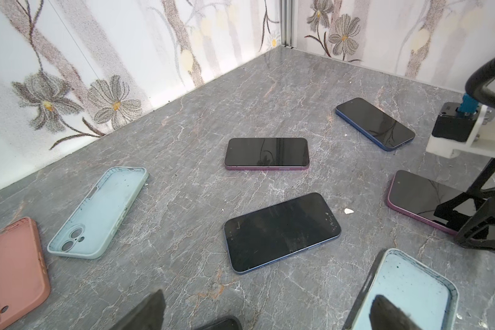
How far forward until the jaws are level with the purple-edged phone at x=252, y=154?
0.29 m

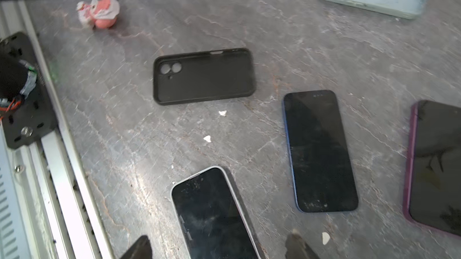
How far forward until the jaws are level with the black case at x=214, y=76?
0.24 m

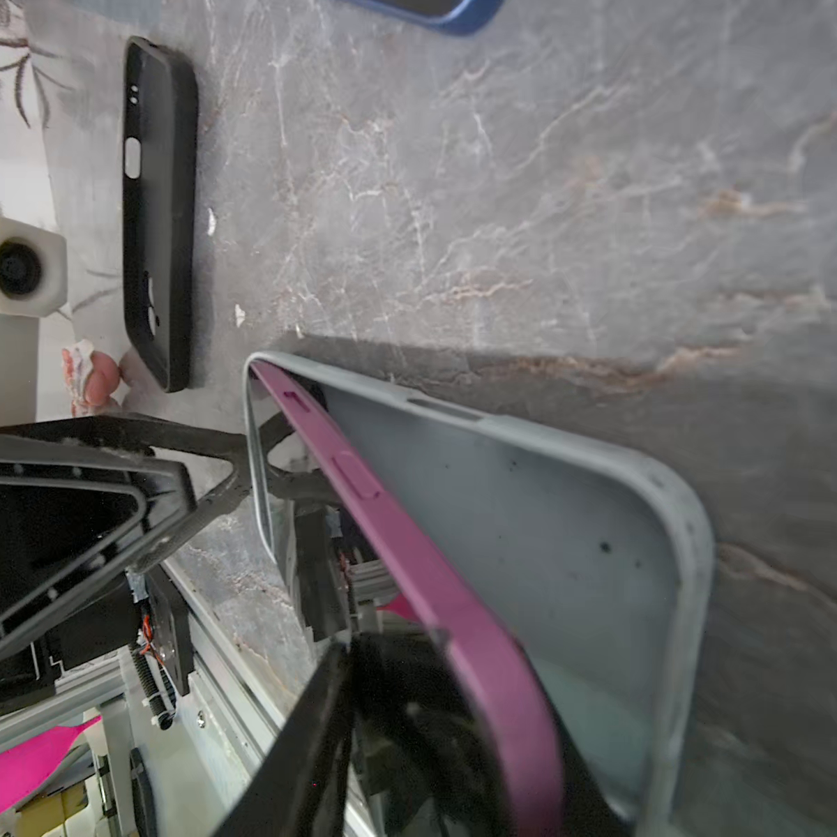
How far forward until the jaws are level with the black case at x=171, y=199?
0.16 m

